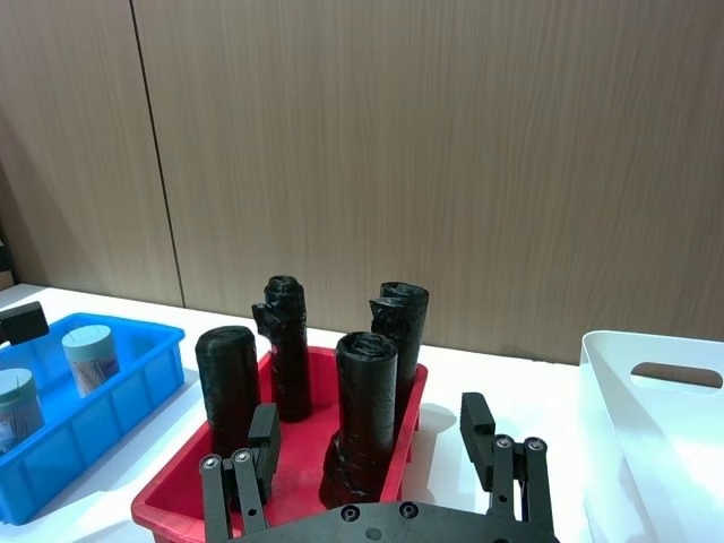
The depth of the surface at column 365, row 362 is 0.312 meters.
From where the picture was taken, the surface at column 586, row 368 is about 0.406 meters away.
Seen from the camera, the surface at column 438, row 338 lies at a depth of 0.644 meters.
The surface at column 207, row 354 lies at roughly 0.331 meters from the camera.
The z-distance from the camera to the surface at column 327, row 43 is 0.545 meters.
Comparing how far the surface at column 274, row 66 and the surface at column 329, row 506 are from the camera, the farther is the surface at column 274, row 66.
